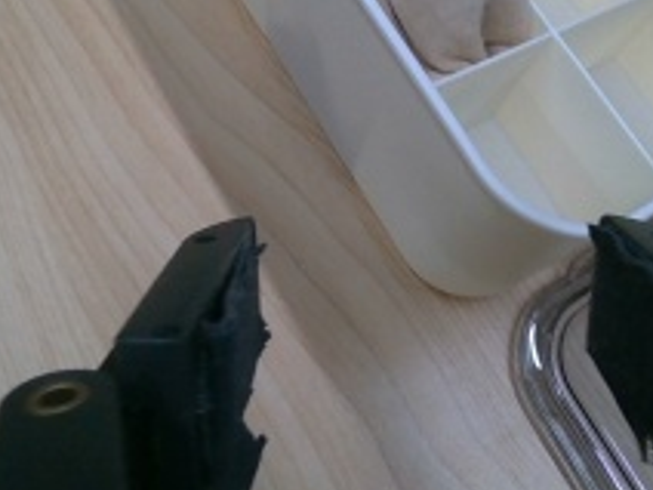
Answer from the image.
| the point at [405, 365] depth (from camera) | 204 mm. |
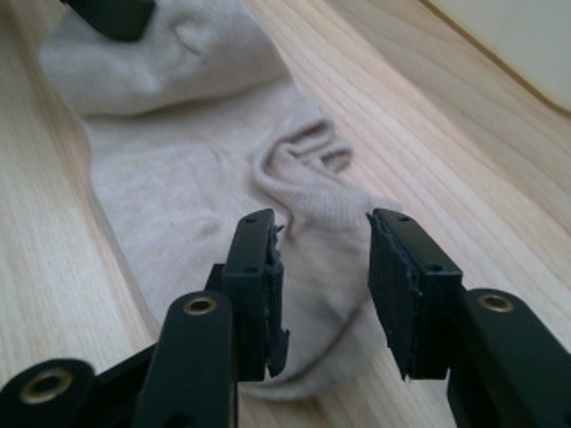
| the point at [8, 161] depth (from camera) | 151 mm. |
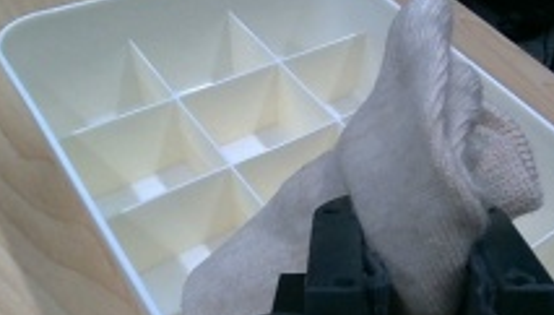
| the point at [27, 261] depth (from camera) | 296 mm. |
